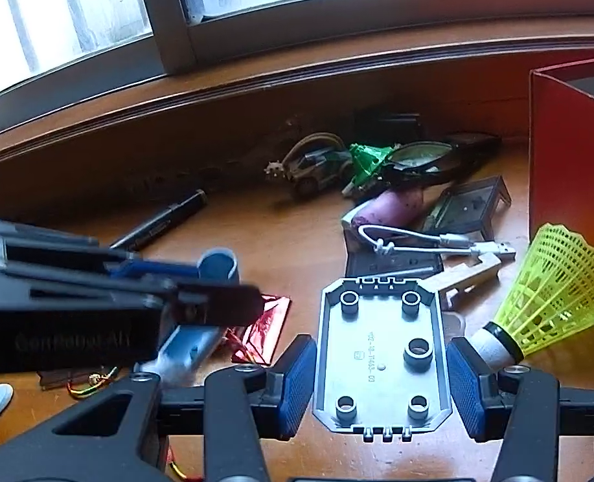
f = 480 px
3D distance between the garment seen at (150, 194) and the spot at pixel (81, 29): not in view
